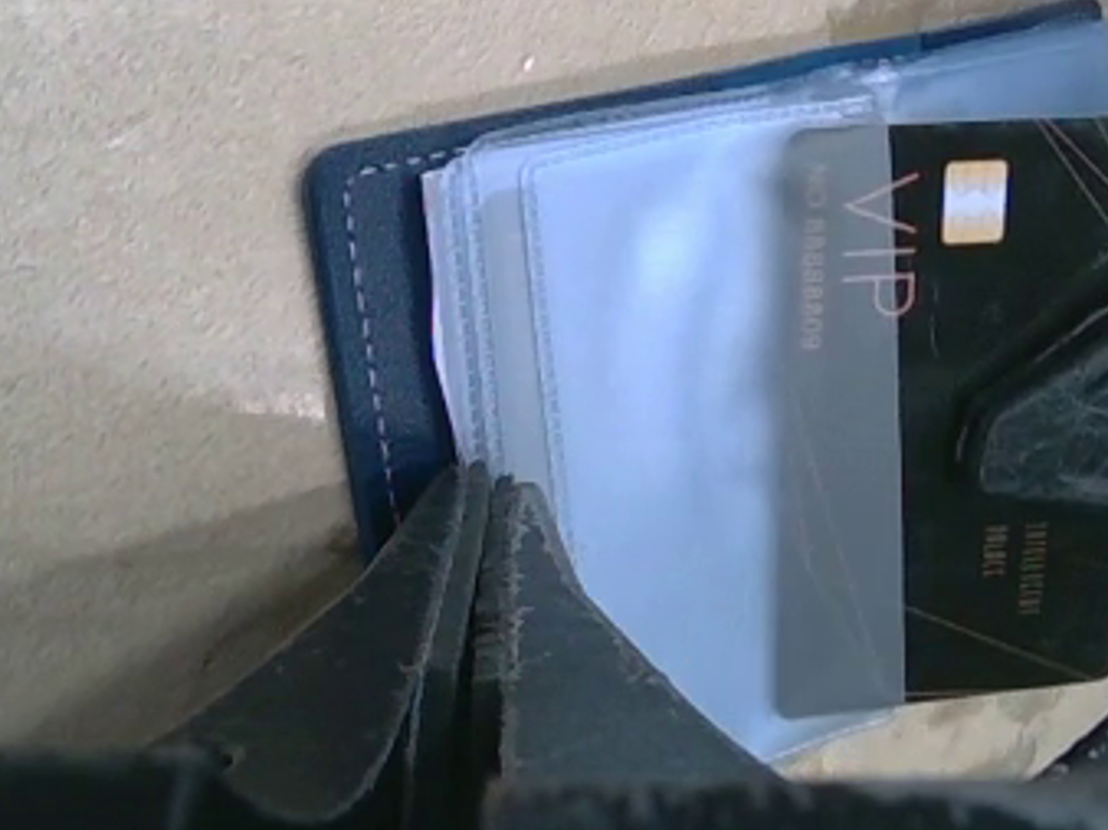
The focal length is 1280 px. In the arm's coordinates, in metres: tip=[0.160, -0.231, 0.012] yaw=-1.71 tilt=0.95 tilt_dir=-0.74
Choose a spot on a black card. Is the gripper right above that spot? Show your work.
Black card: pixel (1021, 595)
Going straight down, the gripper lands at: (455, 493)
Gap right in the picture ≈ 0.078 m
Gap up in the picture ≈ -0.021 m
Picture right, in the arm's axes = (cos(yaw), sin(yaw)) = (cos(-1.71), sin(-1.71)) = (-0.139, -0.990)
Picture up, in the arm's axes = (-sin(yaw), cos(yaw)) = (0.990, -0.139)
Move = gap right * picture right + gap up * picture up = 0.078 * (-0.139, -0.990) + (-0.021) * (0.990, -0.139) = (-0.032, -0.074) m
Target = tip + move = (0.160, -0.231) + (-0.032, -0.074) = (0.128, -0.305) m
Distance to move = sqrt((-0.032)^2 + (-0.074)^2) = 0.081 m
Lined up (within 0.02 m)? 0.081 >= 0.02, so no
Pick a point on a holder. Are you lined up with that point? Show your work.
Holder: pixel (365, 300)
Going straight down, the gripper lands at: (455, 493)
Gap right in the picture ≈ -0.014 m
Gap up in the picture ≈ 0.024 m
Picture right, in the arm's axes = (cos(yaw), sin(yaw)) = (cos(-1.71), sin(-1.71)) = (-0.139, -0.990)
Picture up, in the arm's axes = (-sin(yaw), cos(yaw)) = (0.990, -0.139)
Move = gap right * picture right + gap up * picture up = -0.014 * (-0.139, -0.990) + 0.024 * (0.990, -0.139) = (0.026, 0.011) m
Target = tip + move = (0.160, -0.231) + (0.026, 0.011) = (0.186, -0.220) m
Distance to move = sqrt(0.026^2 + 0.011^2) = 0.028 m
Lined up (within 0.02 m)? 0.028 >= 0.02, so no
